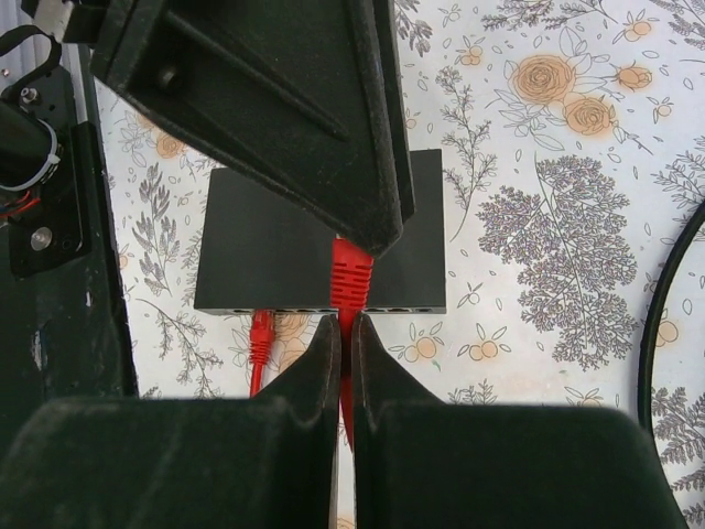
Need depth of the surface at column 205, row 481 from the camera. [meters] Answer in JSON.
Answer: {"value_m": 0.031}
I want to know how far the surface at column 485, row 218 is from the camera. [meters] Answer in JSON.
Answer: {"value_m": 0.276}
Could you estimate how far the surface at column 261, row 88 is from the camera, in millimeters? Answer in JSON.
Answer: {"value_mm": 107}
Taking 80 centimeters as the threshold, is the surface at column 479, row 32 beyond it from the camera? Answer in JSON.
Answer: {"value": false}
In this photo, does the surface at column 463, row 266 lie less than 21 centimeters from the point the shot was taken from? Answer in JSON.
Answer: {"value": false}
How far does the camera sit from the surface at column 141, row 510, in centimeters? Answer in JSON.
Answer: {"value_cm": 3.0}
